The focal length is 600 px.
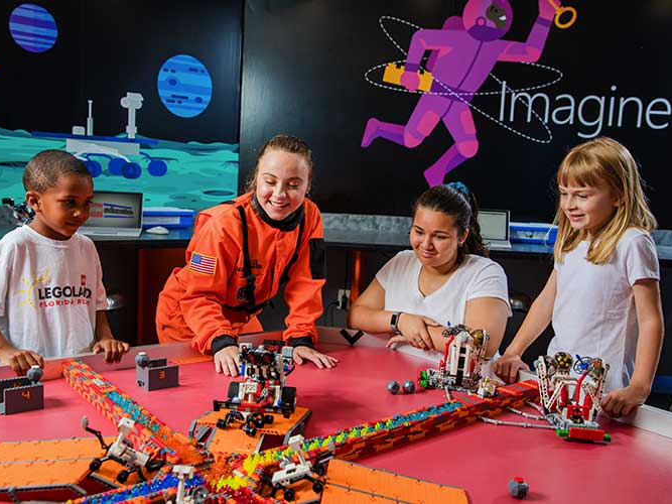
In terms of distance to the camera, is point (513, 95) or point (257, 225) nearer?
point (257, 225)

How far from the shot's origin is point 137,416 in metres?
1.16

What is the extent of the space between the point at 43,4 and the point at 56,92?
0.49 m

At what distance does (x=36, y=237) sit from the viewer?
5.72ft

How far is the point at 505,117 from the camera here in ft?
12.7

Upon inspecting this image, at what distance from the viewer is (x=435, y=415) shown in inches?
49.8

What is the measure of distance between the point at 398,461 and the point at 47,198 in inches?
49.0

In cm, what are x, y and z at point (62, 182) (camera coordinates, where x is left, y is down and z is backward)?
(79, -20, -169)

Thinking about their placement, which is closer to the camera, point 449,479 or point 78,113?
point 449,479

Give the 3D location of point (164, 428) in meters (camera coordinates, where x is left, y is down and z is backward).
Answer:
(0.32, 0.33, -1.12)

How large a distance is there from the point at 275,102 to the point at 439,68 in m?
1.09

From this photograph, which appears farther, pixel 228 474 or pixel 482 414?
pixel 482 414

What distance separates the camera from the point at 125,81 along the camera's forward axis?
3.73 meters

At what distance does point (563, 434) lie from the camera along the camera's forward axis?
1.27 metres

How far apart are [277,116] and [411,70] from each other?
3.03 ft

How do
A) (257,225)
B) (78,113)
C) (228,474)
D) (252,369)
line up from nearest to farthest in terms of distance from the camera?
1. (228,474)
2. (252,369)
3. (257,225)
4. (78,113)

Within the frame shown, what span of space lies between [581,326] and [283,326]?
2.35 metres

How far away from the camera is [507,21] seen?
149 inches

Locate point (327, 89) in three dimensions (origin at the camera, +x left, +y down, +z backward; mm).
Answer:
(54, -1065, -3903)

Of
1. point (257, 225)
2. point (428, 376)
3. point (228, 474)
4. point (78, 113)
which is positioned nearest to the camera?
point (228, 474)

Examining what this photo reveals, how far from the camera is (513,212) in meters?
3.87

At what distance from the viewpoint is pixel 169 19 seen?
3829mm

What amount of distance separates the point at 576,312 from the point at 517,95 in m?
2.34
